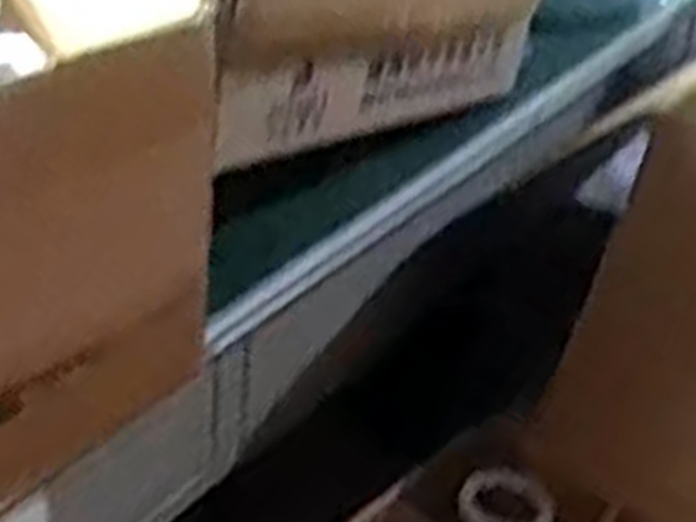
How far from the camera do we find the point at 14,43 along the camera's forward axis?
59.6 centimetres

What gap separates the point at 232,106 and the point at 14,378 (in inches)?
8.19

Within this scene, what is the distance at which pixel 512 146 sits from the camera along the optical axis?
973 mm

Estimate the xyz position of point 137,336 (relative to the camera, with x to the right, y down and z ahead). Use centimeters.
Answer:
(-10.0, 3.6, 59.6)

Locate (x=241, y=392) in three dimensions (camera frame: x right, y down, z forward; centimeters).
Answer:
(-6.8, 8.2, 79.4)

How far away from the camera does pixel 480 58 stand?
927 mm

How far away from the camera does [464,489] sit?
0.813 metres

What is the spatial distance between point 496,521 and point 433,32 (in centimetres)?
31.1

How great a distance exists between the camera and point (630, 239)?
32.41 inches

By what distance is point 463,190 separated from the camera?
0.923 meters

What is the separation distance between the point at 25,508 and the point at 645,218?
420 mm

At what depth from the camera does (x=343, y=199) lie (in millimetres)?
816

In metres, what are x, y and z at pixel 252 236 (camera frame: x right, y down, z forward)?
(-0.056, -0.014, 0.726)

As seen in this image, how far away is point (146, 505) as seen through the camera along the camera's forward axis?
748 millimetres

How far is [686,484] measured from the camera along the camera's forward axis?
83.2cm
